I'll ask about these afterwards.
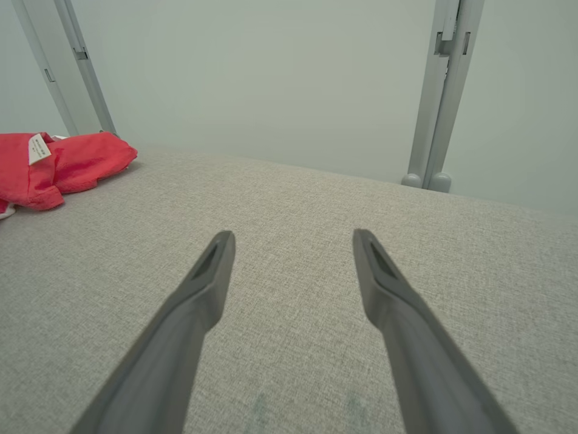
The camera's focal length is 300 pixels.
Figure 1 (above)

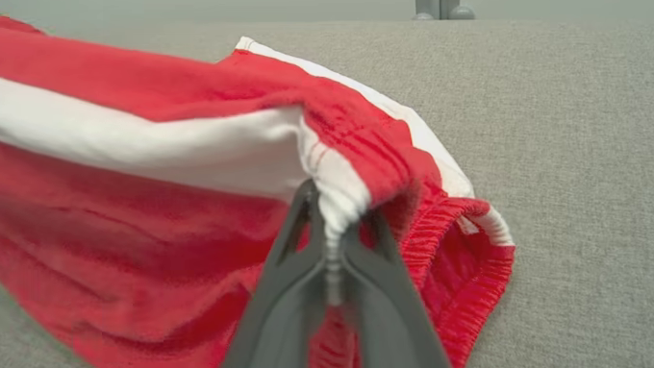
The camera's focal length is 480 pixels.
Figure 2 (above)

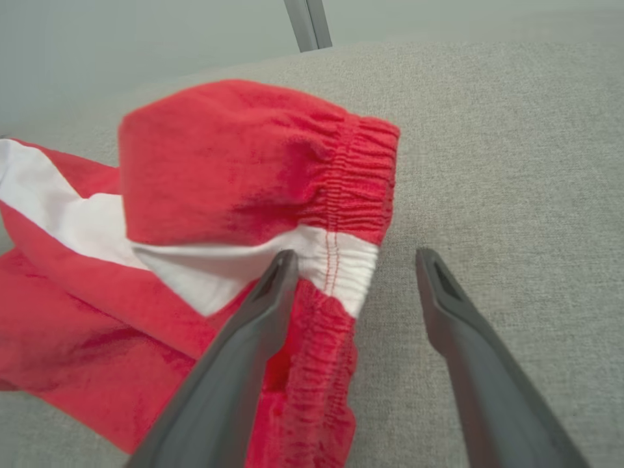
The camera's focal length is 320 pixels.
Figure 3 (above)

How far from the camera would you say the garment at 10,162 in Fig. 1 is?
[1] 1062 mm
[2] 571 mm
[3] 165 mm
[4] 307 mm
4
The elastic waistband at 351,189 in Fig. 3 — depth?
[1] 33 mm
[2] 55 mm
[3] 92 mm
3
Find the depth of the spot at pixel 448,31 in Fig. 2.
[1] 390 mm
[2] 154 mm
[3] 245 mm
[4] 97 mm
1
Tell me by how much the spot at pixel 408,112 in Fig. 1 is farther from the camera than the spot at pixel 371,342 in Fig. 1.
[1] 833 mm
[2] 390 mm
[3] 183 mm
2
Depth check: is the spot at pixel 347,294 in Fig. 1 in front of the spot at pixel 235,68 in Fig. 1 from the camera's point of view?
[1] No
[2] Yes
2
